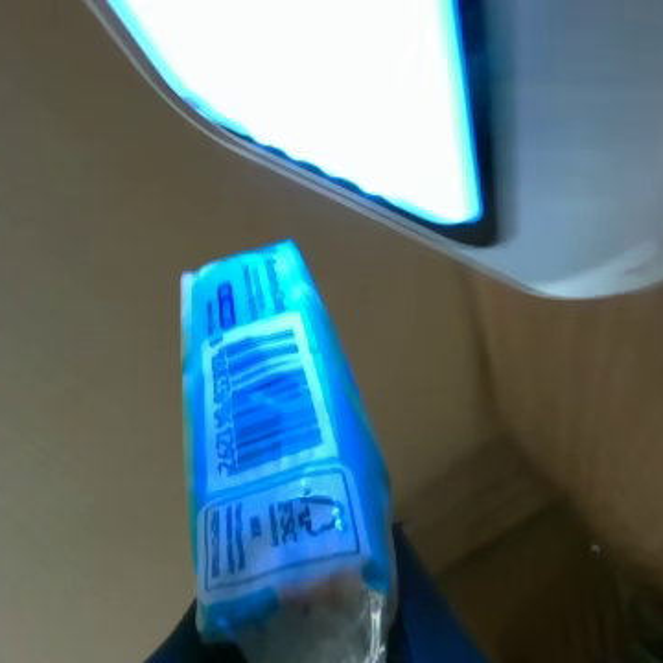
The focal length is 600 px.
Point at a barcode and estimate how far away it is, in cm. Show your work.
Pixel: (266, 395)
Edge pixels: (213, 410), (316, 383)
Size in pixels = √((316 - 213)² + (410 - 383)²) = 106 px
Actual size ≈ 1.4 cm
Depth = focal length × actual size / size in pixels = 600 × 1.4 / 106 = 7.9 cm
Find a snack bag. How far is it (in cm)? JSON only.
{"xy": [286, 470], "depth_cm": 7.1}
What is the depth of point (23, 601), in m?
0.401
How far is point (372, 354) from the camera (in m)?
0.434
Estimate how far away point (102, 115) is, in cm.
19.4
